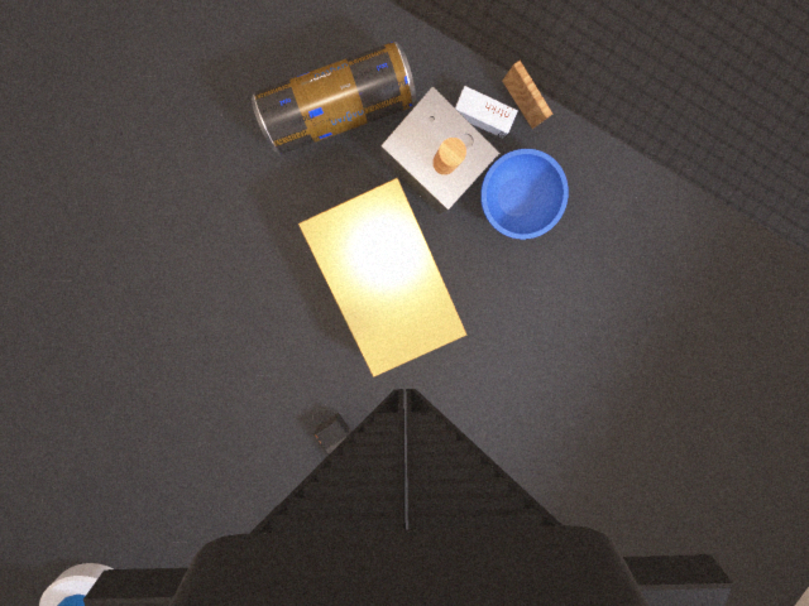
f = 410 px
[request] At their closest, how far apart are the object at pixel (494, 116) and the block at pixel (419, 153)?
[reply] About 1.3 centimeters
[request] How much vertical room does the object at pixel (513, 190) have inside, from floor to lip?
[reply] About 2.5 centimeters
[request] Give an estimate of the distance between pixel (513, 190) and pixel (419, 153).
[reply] About 11.6 centimeters
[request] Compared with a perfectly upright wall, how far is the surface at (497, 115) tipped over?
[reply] About 90°
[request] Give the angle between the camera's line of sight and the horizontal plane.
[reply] About 81°
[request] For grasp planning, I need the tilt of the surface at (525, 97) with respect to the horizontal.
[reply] About 89°
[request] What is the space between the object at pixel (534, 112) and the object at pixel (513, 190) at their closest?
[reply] About 2.5 centimeters
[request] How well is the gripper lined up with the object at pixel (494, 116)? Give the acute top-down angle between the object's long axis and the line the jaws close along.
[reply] About 24°
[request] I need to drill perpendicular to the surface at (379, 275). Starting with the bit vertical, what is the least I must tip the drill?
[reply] About 0°
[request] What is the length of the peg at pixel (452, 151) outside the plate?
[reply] About 4.3 centimeters
